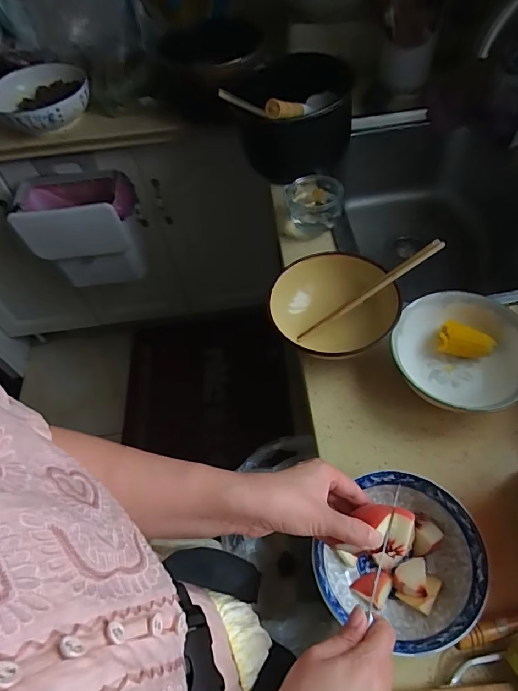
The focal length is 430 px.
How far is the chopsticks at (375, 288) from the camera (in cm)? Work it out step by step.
Opposite edges: (297, 341), (443, 241)
Real span ~ 24.7 cm
Span in pixels = sqrt((443 - 297)**2 + (341 - 241)**2) = 177 px
Distance from the camera = focal length * real span / span in pixels = 430 * 24.7 / 177 = 60.0 cm
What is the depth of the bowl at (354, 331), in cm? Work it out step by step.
Opposite edges: (269, 305), (401, 305)
Real span ~ 18.6 cm
Span in pixels = 401 - 269 = 132 px
Distance from the camera = focal length * real span / span in pixels = 430 * 18.6 / 132 = 60.6 cm
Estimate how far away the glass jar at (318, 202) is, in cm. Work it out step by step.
Opposite edges: (314, 175), (314, 237)
Real span ~ 11.0 cm
Span in pixels = 237 - 175 = 62 px
Distance from the camera = focal length * real span / span in pixels = 430 * 11.0 / 62 = 76.3 cm
